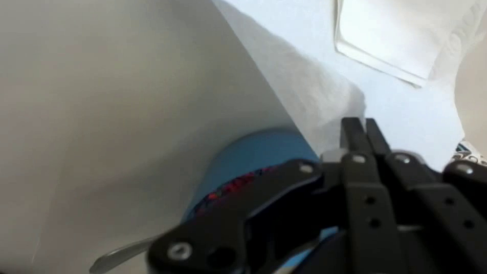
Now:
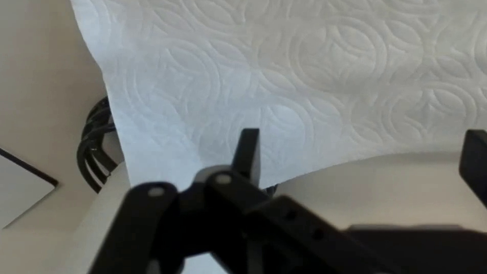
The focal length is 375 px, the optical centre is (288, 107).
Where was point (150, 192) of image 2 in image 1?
on the gripper
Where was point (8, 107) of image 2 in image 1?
out of view
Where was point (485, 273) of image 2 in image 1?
on the gripper
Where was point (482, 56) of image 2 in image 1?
[56, 180]
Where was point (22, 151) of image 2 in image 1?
out of view
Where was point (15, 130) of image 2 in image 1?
out of view
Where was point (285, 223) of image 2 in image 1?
on the gripper
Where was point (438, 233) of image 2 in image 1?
on the gripper
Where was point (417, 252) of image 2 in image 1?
on the gripper
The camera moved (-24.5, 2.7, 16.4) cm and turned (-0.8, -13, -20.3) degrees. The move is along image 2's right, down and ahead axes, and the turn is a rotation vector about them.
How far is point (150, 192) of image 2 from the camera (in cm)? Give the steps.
Match in image 1: it moves with the camera, so can't triangulate
Estimated depth ≈ 10.7 cm
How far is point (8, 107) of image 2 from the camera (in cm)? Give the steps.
Match in image 1: out of view, so can't triangulate
Estimated depth ≈ 30.9 cm
